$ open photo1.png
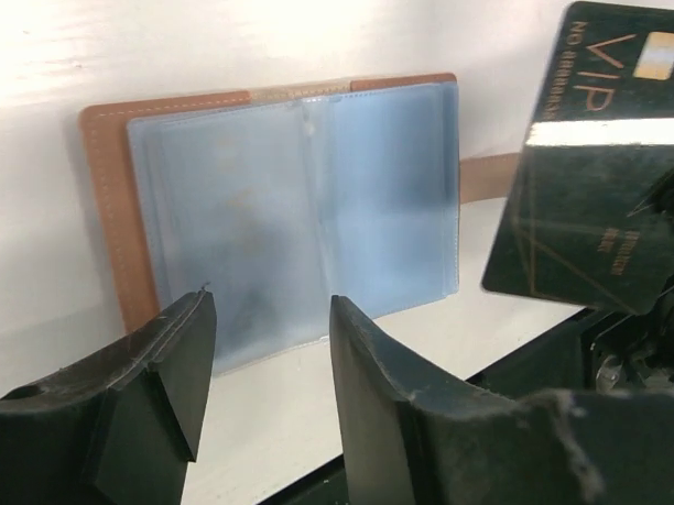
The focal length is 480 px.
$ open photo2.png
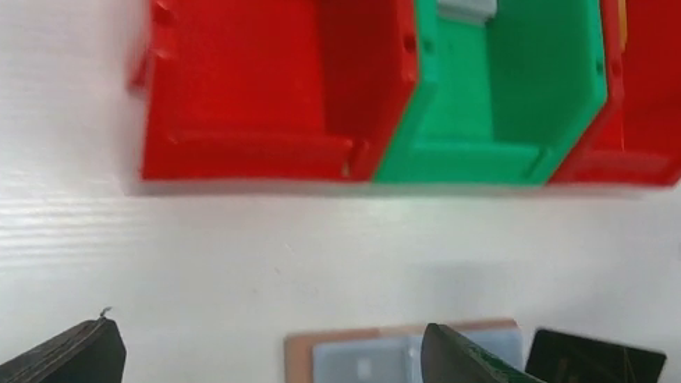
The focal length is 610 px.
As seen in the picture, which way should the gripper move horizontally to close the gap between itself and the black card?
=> Right.
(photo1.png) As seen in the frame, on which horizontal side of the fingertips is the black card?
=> Right.
